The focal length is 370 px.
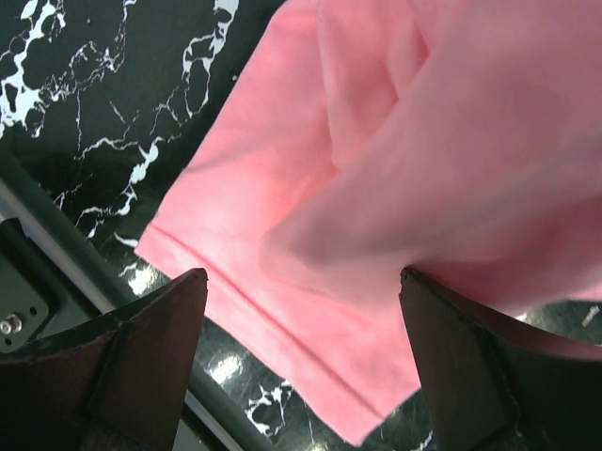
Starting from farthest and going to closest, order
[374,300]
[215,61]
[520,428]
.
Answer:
[215,61]
[374,300]
[520,428]

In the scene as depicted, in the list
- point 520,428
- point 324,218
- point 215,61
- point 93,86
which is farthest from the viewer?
point 93,86

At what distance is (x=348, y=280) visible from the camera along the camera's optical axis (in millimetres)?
166

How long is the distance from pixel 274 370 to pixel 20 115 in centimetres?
23.1

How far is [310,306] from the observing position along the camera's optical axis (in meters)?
0.211

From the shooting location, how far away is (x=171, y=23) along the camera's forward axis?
20.0 centimetres

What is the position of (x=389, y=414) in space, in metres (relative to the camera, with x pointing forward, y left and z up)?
(0.220, -0.051, -0.111)

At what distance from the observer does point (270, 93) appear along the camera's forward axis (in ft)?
0.620

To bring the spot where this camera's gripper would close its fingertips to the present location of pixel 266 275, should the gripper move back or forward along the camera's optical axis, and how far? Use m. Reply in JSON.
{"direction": "forward", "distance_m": 0.059}

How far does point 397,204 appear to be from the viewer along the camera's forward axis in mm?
123

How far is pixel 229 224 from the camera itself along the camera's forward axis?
8.30 inches

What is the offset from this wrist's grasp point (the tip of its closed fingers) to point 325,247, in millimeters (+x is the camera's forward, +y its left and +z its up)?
(4, -11, 12)

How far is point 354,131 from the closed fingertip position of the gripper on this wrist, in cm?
6.7

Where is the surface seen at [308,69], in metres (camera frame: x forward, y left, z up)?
(0.181, -0.002, 0.079)

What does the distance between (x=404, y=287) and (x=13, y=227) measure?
0.274 metres

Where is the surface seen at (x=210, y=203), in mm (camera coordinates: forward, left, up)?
(208, 53, 15)

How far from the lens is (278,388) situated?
9.24 inches

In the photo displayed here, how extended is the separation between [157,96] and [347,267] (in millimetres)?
149

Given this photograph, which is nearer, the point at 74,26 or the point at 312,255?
the point at 312,255

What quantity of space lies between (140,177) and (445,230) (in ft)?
0.599

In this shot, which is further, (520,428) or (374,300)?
(374,300)

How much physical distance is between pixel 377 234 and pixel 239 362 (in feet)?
0.489

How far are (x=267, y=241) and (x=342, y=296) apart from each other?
46mm

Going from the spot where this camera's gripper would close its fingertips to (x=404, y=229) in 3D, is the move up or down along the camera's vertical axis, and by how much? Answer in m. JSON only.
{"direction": "up", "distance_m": 0.019}

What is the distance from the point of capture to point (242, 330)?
0.225 m

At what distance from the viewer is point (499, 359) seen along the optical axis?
73 millimetres

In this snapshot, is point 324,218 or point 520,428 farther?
point 324,218
